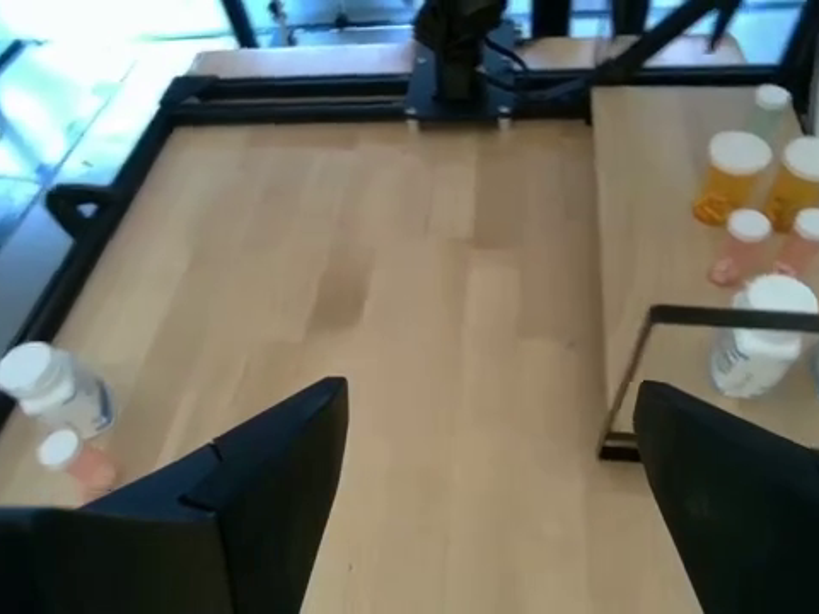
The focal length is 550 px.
What's the approach-axis offset to the white bottle near (755, 355) from the fingertips?
a) 4 inches
b) 8 inches
Answer:
b)
What is the remaining forward travel for the fingers to reach the white-capped bottle near (41, 376)?
a) 10 inches
b) 7 inches
Answer:
a)
Left or right of the gripper: the white bottle near (755, 355)?
a) left
b) right
Answer:
b)
Operator check: the white-capped bottle near (41, 376) left or right of TCP?
a) left
b) right
Answer:
a)
Going 30 inches along the direction the fingers point: short of the pink bottle near (748, 222) still?
a) No
b) Yes
Answer:
a)
Where does the pink bottle near (748, 222) sit laterally compared with the fingertips?
a) left: 8 inches
b) right: 8 inches
Answer:
b)
